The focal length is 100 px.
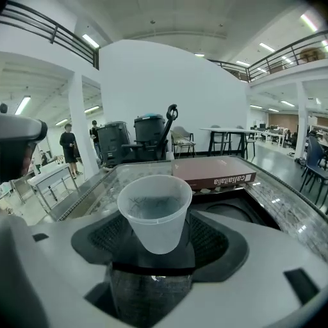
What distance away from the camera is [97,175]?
5.999ft

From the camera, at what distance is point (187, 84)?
1.90m

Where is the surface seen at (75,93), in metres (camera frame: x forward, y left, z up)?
(1.204, 1.708, 1.408)

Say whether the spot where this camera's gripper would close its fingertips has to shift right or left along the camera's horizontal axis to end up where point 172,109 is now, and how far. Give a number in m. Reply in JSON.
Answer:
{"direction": "right", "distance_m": 0.130}

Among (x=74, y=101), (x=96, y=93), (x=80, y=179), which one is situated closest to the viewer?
(x=74, y=101)

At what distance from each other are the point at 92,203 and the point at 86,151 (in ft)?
6.56

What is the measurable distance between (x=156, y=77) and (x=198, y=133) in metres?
1.70

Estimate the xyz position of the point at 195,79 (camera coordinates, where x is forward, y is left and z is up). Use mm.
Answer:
(1845, -803, 2022)

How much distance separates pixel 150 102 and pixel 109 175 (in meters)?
2.26

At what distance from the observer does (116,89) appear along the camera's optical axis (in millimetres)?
1901

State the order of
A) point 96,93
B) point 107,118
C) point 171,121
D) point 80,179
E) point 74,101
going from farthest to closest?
point 96,93
point 107,118
point 80,179
point 74,101
point 171,121

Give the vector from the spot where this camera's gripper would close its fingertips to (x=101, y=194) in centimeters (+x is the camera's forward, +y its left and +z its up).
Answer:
(15.1, 17.5, -4.3)

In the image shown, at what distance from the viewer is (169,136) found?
2293 millimetres

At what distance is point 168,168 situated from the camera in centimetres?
41.2

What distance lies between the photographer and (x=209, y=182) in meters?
0.23

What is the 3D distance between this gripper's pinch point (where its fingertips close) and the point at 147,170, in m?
0.30

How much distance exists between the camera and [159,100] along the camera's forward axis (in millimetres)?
2039

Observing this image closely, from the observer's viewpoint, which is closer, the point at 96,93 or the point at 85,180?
the point at 85,180

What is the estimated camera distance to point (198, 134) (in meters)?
2.32

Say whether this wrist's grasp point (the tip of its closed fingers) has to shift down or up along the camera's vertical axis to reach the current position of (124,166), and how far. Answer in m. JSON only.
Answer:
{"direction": "up", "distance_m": 0.041}

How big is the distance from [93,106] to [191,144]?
14.270ft

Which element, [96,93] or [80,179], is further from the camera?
[96,93]

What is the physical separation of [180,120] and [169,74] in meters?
1.17

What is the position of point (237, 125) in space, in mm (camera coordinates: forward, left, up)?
(2234, -2040, 1043)

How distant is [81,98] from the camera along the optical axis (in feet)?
4.39

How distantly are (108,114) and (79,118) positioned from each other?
0.86m
